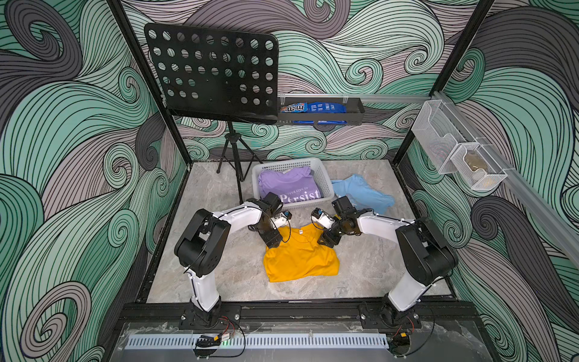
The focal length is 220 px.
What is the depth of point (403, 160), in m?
1.234
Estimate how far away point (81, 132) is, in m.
0.613
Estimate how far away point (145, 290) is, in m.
0.835
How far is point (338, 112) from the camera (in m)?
0.930
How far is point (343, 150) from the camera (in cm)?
123.9
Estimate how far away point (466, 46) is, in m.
0.803
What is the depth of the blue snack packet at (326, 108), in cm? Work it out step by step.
Real size ≈ 16.9 cm
Endpoints: (307, 107), (346, 108)
Size in pixels = √((346 - 307)² + (108 - 107)²) = 39 px
Depth = focal length × real size / size in pixels = 220 × 16.9 / 39 = 95.3 cm
